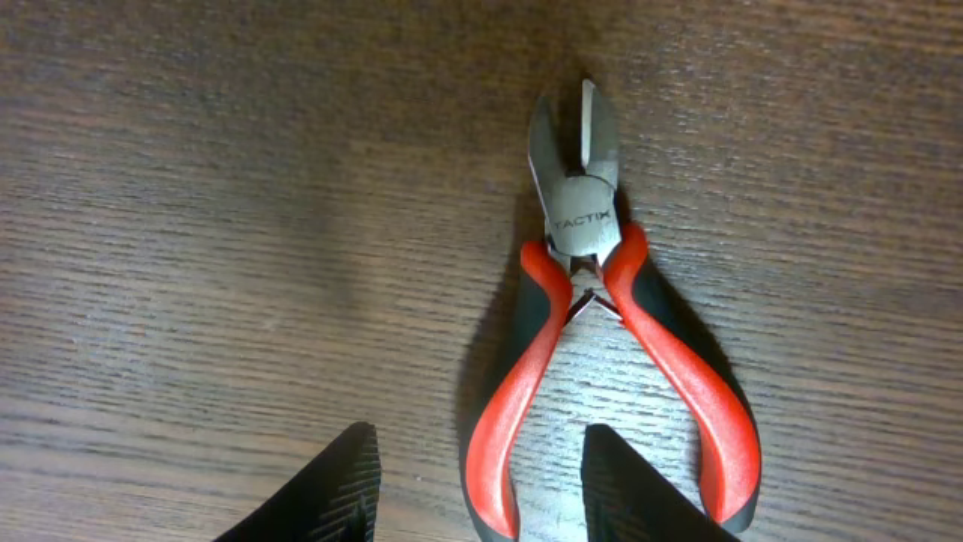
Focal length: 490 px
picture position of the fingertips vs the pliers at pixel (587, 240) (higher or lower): lower
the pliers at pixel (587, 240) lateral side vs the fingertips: right
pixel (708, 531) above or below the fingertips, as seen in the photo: below
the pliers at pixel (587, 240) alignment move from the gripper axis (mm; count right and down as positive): (21, -38)
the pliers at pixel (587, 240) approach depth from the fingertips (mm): 15
